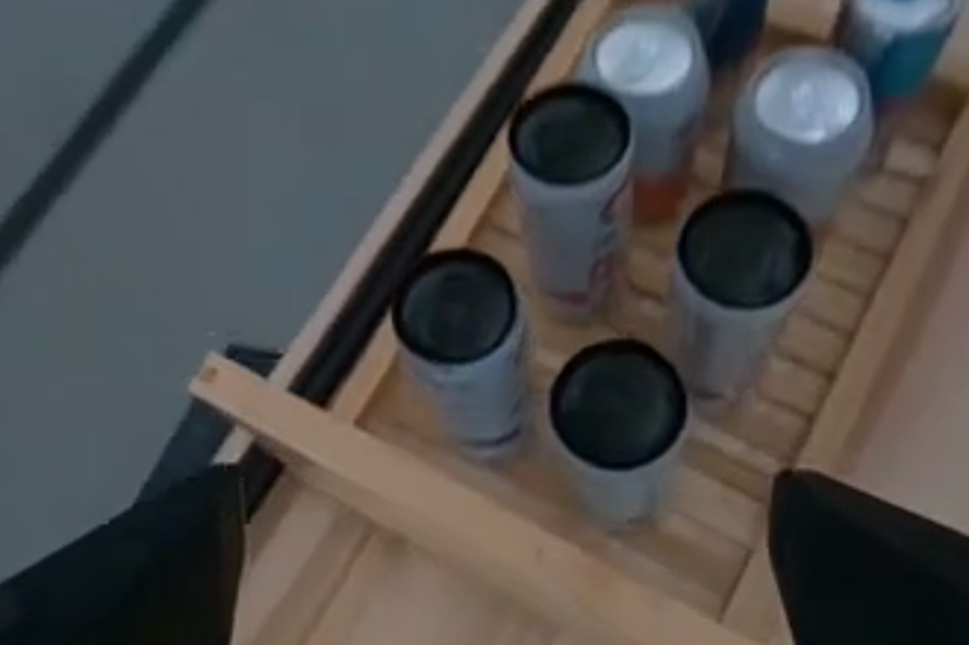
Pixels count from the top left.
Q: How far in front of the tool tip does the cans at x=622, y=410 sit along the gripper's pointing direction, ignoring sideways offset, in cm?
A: 24.9 cm more.
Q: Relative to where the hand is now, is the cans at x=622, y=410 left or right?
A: It's right for the cans at x=622, y=410.
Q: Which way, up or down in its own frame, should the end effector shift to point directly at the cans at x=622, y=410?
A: You'd move down.
